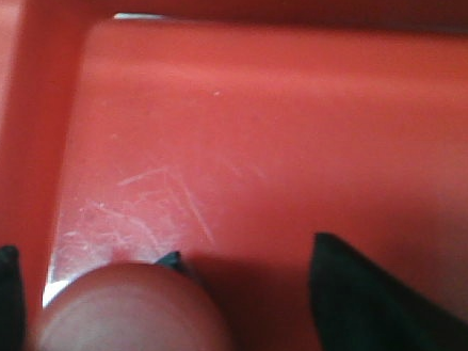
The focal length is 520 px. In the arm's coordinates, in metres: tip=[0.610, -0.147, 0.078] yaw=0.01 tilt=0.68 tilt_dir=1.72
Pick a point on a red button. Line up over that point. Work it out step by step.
Red button: at (138, 335)
Going straight down, the gripper lands at: (174, 281)
Offset right in the image ≈ -0.004 m
Offset up in the image ≈ -0.009 m
Image right, in the arm's axes = (cos(yaw), sin(yaw)) = (cos(0.01), sin(0.01)) = (1.000, 0.010)
Image up, in the arm's axes = (-sin(yaw), cos(yaw)) = (-0.010, 1.000)
Move = offset right · image right + offset up · image up = -0.004 · (1.000, 0.010) + (-0.009) · (-0.010, 1.000) = (-0.004, -0.009) m
New position = tip + move = (0.610, -0.147) + (-0.004, -0.009) = (0.606, -0.156) m
Length of the move = √((-0.004)² + (-0.009)²) = 0.010 m
Already lined up (within 0.02 m)? 0.010 < 0.02, so yes
